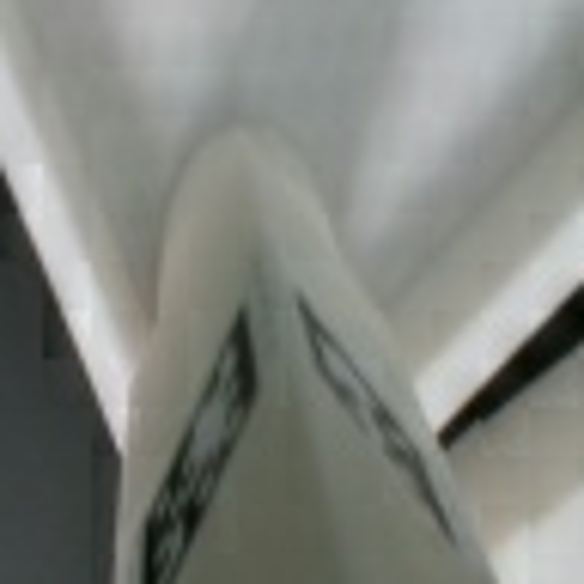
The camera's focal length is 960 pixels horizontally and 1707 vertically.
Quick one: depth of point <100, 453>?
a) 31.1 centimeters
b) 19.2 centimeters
b
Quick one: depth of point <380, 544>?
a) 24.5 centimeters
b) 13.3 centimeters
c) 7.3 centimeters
c
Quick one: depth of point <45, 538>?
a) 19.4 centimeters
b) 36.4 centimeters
a
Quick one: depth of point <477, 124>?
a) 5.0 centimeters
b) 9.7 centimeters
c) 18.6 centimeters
c
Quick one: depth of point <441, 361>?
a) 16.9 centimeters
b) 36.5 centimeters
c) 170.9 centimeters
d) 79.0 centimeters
a
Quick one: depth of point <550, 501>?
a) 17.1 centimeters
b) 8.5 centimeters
a
